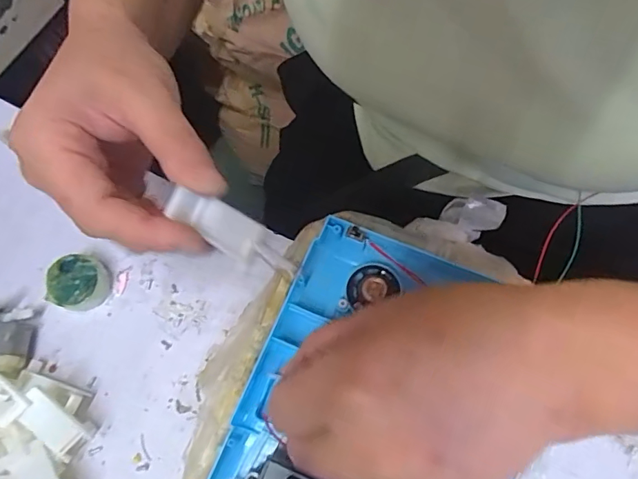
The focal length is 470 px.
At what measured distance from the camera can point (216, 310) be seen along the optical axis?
29.3 centimetres

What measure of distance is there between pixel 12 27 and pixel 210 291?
29.0 centimetres

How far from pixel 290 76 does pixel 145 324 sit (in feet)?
0.926

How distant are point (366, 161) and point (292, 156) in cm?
9.2

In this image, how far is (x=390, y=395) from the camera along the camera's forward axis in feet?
0.486

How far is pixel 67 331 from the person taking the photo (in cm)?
29.0

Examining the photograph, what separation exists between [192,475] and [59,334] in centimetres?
12.7

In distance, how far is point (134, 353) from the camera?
284mm

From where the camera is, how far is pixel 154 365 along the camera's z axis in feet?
0.921

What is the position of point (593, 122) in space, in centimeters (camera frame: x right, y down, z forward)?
(11.6, -4.9, 19.8)

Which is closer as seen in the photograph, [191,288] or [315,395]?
[315,395]

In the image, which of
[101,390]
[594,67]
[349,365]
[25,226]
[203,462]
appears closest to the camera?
[349,365]

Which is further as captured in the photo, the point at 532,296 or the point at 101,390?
the point at 101,390

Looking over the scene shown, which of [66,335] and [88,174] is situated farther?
[66,335]

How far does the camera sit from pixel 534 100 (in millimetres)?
206

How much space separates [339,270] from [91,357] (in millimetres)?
158

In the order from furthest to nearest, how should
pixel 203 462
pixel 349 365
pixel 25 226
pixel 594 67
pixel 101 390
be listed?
pixel 25 226 → pixel 101 390 → pixel 203 462 → pixel 594 67 → pixel 349 365

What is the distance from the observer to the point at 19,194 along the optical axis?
330 millimetres

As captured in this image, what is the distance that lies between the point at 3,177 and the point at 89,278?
0.117 meters

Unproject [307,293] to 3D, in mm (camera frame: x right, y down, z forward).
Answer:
(-6, 30, 254)

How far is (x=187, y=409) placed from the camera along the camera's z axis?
272 mm

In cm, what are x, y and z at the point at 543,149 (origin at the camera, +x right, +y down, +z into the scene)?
(10.6, -4.2, 22.2)

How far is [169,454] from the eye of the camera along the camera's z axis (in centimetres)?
26.4
